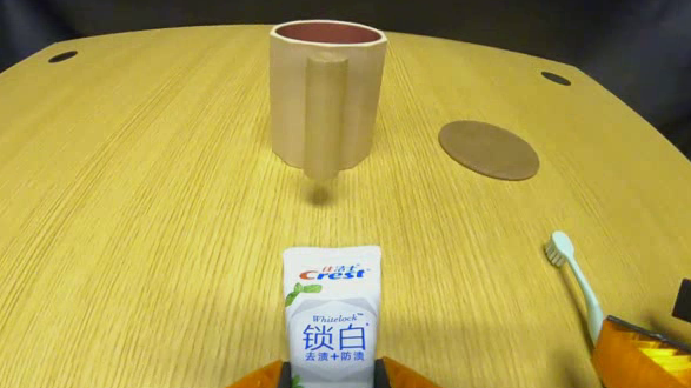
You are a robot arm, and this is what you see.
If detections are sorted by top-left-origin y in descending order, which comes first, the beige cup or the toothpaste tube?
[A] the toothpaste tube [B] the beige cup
A
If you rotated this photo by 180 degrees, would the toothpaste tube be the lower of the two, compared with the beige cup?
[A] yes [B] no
B
